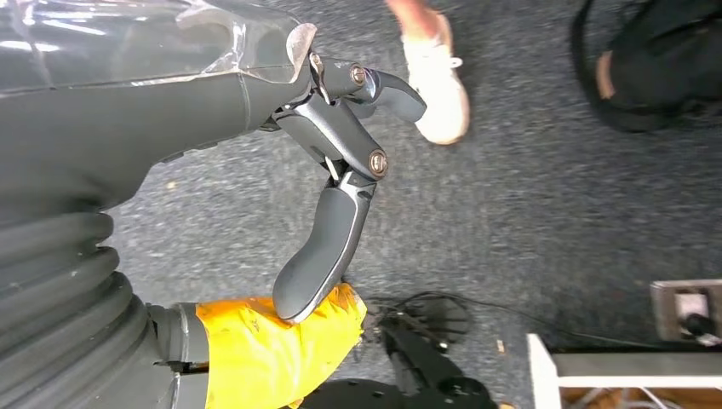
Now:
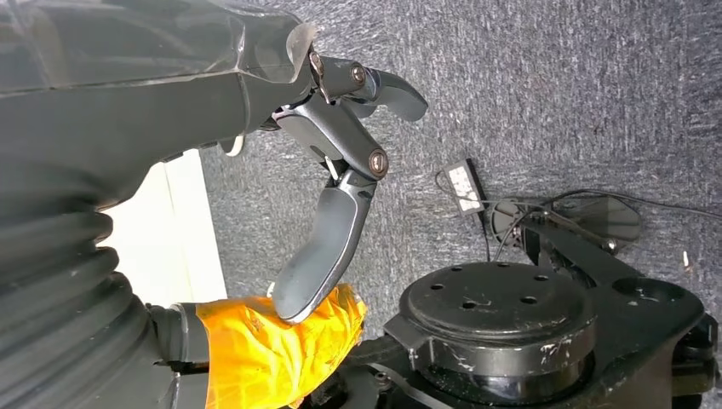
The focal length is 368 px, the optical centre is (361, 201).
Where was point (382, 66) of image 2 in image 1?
[261, 176]
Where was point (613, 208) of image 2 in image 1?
[449, 307]
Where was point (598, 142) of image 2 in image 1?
[435, 253]
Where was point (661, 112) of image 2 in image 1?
[474, 233]
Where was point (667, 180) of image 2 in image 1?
[483, 284]
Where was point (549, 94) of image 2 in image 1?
[399, 213]
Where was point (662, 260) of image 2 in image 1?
[486, 348]
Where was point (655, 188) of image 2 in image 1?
[475, 290]
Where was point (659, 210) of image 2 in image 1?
[480, 307]
